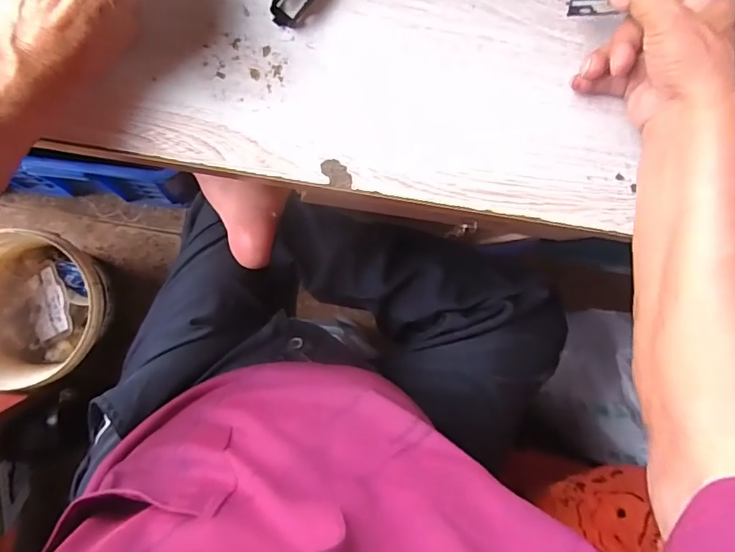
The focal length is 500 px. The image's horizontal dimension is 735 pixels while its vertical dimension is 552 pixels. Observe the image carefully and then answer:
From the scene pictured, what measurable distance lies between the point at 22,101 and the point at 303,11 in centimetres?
21.0

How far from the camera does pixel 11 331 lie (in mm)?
938

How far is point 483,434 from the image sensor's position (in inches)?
23.02

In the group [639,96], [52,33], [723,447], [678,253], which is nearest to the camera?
[52,33]

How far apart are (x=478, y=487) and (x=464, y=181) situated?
215mm

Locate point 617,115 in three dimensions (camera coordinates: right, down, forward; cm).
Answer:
(20.5, -13.5, 44.0)

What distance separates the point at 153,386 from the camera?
0.46 metres

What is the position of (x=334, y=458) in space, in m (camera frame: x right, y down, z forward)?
(-0.023, 0.116, 0.330)

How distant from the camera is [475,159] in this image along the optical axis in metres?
0.40

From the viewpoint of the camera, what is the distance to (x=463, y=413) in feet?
1.96

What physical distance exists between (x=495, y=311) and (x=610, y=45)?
0.29 meters

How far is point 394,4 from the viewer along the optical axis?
385 millimetres

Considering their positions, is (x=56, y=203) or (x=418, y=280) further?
(x=56, y=203)

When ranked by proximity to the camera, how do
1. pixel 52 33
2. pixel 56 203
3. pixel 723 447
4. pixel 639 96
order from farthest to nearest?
pixel 56 203, pixel 639 96, pixel 723 447, pixel 52 33

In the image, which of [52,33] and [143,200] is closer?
[52,33]

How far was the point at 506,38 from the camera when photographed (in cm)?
41.4

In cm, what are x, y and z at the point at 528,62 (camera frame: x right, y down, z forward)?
(12.8, -17.4, 41.6)

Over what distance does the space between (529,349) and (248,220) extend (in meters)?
0.35

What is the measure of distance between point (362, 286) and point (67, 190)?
741 mm

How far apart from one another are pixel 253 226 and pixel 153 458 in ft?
0.82

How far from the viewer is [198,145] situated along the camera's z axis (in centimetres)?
35.0

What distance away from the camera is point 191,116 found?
349mm

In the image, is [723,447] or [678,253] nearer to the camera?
[723,447]
